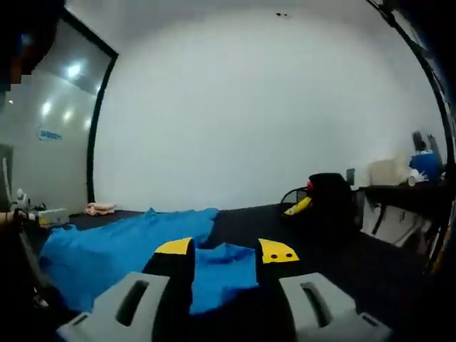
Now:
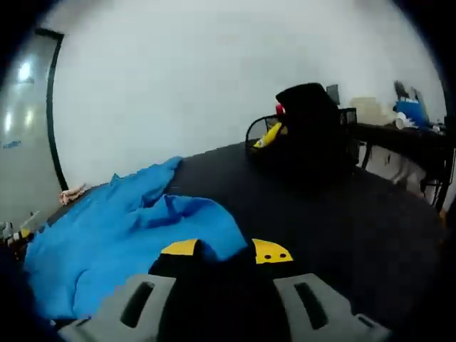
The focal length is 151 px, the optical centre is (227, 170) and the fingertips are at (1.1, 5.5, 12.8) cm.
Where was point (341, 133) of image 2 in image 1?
[349, 208]
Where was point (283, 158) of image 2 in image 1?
[307, 225]
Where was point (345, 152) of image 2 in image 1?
[353, 221]
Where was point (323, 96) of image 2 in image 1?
[340, 182]
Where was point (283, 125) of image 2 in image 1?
[311, 200]
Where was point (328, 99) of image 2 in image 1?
[344, 183]
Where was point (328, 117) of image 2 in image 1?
[341, 197]
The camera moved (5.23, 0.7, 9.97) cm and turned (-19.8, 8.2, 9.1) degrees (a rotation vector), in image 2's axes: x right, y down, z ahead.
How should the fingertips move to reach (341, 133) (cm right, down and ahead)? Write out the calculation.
Same point in image 1: (349, 208)
Lens distortion: too large to triangulate
Depth ≈ 16.7 cm
Right of the camera ≈ 16.5 cm
Down from the camera ≈ -5.3 cm
Offset = (right, down, depth) - fingertips = (16.5, -5.3, 16.7) - (1.1, 5.5, 12.8) = (15.4, -10.8, 3.9) cm
Would closing now pinch that exact spot? no
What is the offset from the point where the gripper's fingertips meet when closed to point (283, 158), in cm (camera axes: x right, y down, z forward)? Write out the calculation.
Same point in image 1: (307, 225)
Lens distortion: too large to triangulate
Depth ≈ 24.7 cm
Right of the camera ≈ 9.8 cm
Down from the camera ≈ -2.1 cm
Offset = (right, down, depth) - fingertips = (9.8, -2.1, 24.7) - (1.1, 5.5, 12.8) = (8.7, -7.6, 11.9) cm
Would closing now pinch that exact spot? no
